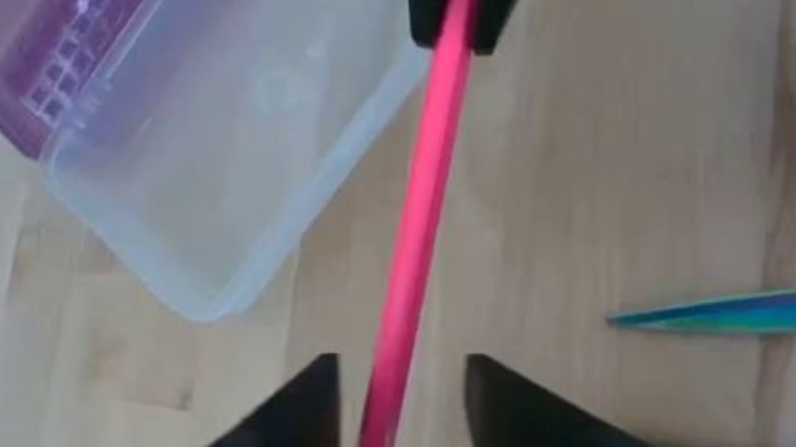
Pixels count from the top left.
<question>What lateral offset do the fingertips have to make up to be aligned with the pink pencil at 448,69?</question>
<answer>right by 0.007 m</answer>
<question>How much further along its pointing direction must the tool tip go to reach the level of the pink pencil at 448,69?</question>
<answer>0.011 m</answer>
<question>What is the vertical displacement of the pink pencil at 448,69 from the gripper axis in the end effector's frame?</question>
<answer>up by 0.060 m</answer>
